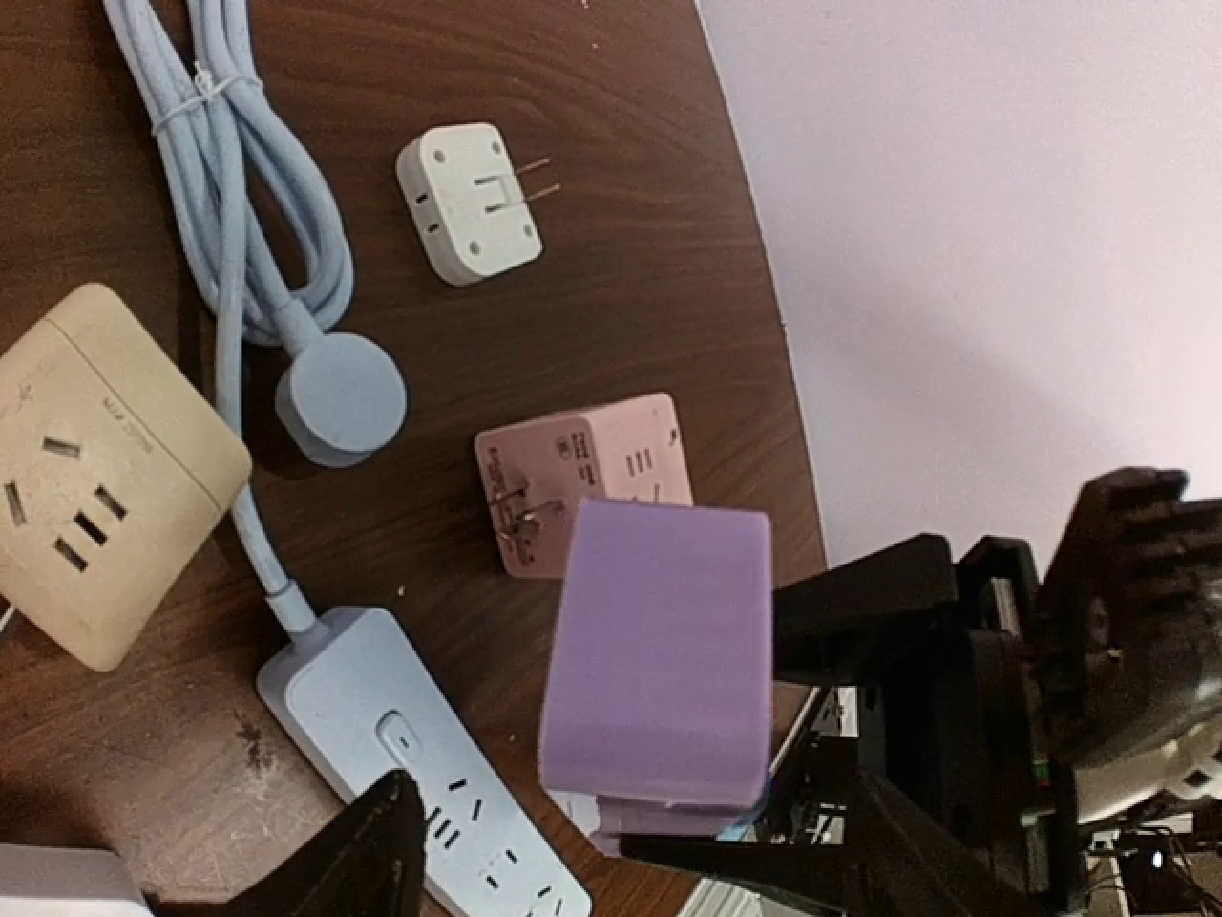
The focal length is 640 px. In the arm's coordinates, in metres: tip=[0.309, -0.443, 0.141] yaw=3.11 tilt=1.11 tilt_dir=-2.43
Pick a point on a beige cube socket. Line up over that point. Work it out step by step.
Beige cube socket: pixel (96, 497)
Where the gripper would land: (634, 810)
Error right in the image ≈ -0.068 m
Error up in the image ≈ 0.047 m
Image right, in the arm's axes = (cos(yaw), sin(yaw)) = (cos(3.11), sin(3.11)) = (-1.000, 0.032)
Image up, in the arm's axes = (-sin(yaw), cos(yaw)) = (-0.032, -1.000)
Move = error right × image right + error up × image up = -0.068 × (-1.000, 0.032) + 0.047 × (-0.032, -1.000) = (0.066, -0.049) m
Target = tip + move = (0.309, -0.443) + (0.066, -0.049) = (0.375, -0.492) m
Length of the move = √(0.066² + (-0.049)²) = 0.082 m
Lined up to begin with (within 0.02 m)? 0.082 ≥ 0.02, so no
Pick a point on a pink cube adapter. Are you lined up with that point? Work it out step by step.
Pink cube adapter: pixel (583, 478)
Where the gripper would land: (634, 810)
Error right in the image ≈ 0.085 m (measured in the arm's xy plane; from this camera angle, the point appears left of the landing spot)
Error up in the image ≈ 0.081 m
Image right, in the arm's axes = (cos(yaw), sin(yaw)) = (cos(3.11), sin(3.11)) = (-1.000, 0.032)
Image up, in the arm's axes = (-sin(yaw), cos(yaw)) = (-0.032, -1.000)
Move = error right × image right + error up × image up = 0.085 × (-1.000, 0.032) + 0.081 × (-0.032, -1.000) = (-0.088, -0.078) m
Target = tip + move = (0.309, -0.443) + (-0.088, -0.078) = (0.221, -0.521) m
Length of the move = √((-0.088)² + (-0.078)²) = 0.118 m
Lined up (within 0.02 m)? 0.118 ≥ 0.02, so no
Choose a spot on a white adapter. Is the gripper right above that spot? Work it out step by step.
White adapter: pixel (468, 201)
Where the gripper would land: (634, 810)
Error right in the image ≈ 0.045 m (measured in the arm's xy plane; from this camera angle, the point appears left of the landing spot)
Error up in the image ≈ 0.189 m
Image right, in the arm's axes = (cos(yaw), sin(yaw)) = (cos(3.11), sin(3.11)) = (-1.000, 0.032)
Image up, in the arm's axes = (-sin(yaw), cos(yaw)) = (-0.032, -1.000)
Move = error right × image right + error up × image up = 0.045 × (-1.000, 0.032) + 0.189 × (-0.032, -1.000) = (-0.051, -0.188) m
Target = tip + move = (0.309, -0.443) + (-0.051, -0.188) = (0.258, -0.631) m
Length of the move = √((-0.051)² + (-0.188)²) = 0.195 m
Lined up (within 0.02 m)? 0.195 ≥ 0.02, so no
